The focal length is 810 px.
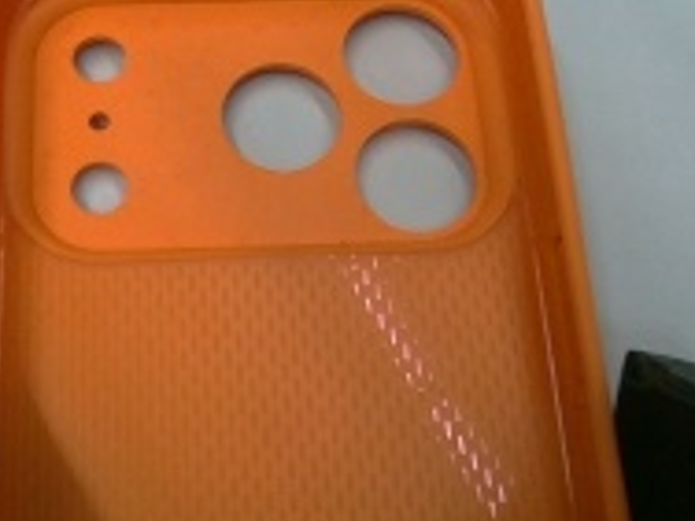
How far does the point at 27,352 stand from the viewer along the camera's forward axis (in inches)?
3.39

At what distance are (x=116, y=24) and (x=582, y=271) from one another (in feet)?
0.210

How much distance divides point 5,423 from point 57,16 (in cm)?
5.2

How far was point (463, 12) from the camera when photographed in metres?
0.111

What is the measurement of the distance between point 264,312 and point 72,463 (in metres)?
0.028

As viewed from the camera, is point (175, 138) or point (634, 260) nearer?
point (175, 138)

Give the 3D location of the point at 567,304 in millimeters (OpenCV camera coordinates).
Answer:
(24, 5, 95)

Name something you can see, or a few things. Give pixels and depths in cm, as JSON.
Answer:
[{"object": "orange case", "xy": [271, 341], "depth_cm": 9.2}]

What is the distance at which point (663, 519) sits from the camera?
3.28 inches

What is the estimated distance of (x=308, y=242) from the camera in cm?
9.8

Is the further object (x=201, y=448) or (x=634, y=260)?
(x=634, y=260)

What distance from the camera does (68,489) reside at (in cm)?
8.2

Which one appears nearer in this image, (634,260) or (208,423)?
(208,423)

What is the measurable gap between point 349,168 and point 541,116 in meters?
0.023

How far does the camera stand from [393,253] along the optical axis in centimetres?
9.9

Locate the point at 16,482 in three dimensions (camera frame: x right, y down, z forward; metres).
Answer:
(-0.036, 0.024, 0.081)

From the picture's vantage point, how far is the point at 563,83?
0.129m

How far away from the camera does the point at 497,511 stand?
0.090 m
